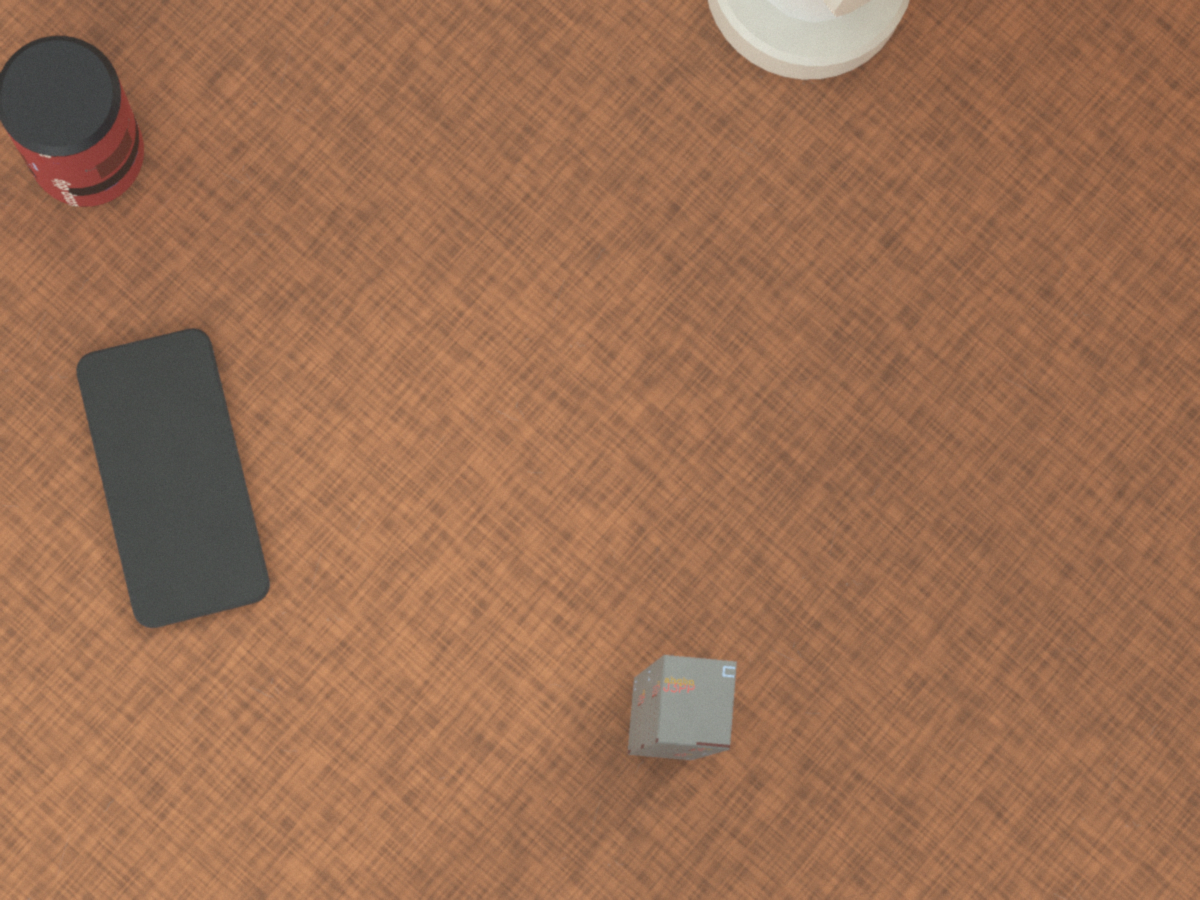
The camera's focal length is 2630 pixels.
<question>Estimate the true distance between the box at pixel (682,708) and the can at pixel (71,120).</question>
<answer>0.45 m.</answer>
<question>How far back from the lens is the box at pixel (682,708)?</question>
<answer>1.29 m.</answer>
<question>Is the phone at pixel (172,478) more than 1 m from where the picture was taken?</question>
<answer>Yep.</answer>
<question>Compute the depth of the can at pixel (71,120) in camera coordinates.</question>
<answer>1.39 m.</answer>
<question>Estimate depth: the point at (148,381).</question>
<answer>1.48 m.</answer>
